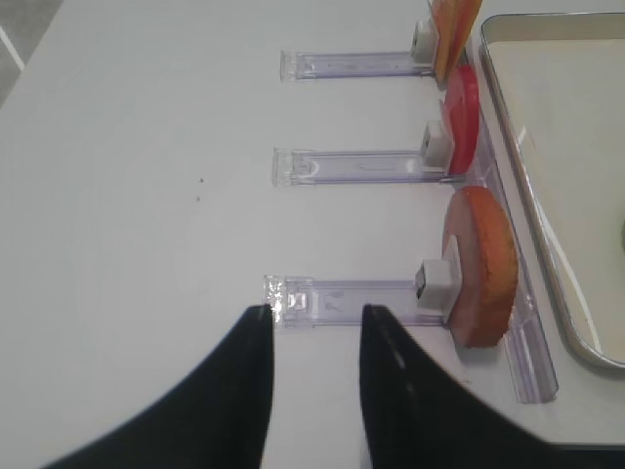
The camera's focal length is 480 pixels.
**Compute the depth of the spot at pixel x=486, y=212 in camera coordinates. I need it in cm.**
26.0

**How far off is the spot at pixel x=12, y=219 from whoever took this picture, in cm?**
39.3

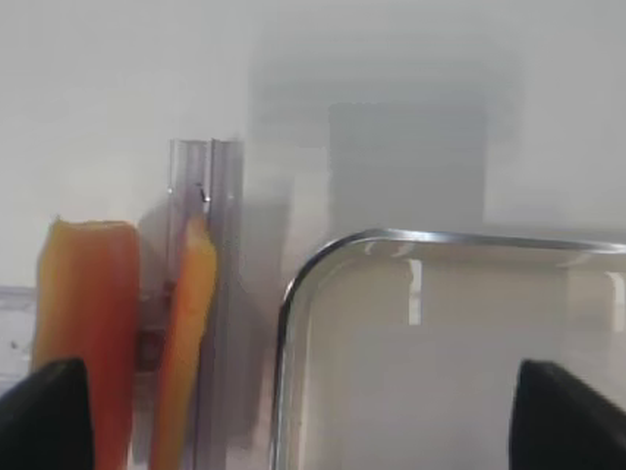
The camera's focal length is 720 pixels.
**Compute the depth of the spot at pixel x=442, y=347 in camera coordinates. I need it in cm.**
23.8

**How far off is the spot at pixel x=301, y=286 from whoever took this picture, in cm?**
21.7

